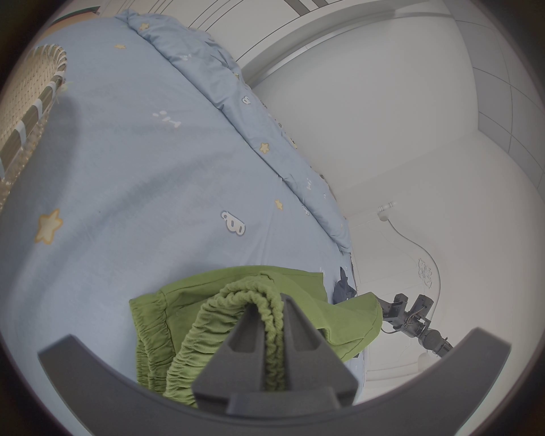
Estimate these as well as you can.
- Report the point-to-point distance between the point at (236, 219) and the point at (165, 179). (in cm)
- 13 cm
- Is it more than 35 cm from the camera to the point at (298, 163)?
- Yes
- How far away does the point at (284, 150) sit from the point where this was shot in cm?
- 50 cm
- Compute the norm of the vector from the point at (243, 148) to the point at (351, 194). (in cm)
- 165 cm
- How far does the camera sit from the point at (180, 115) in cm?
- 22 cm
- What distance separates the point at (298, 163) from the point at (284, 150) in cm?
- 8 cm
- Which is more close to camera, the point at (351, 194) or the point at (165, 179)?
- The point at (165, 179)
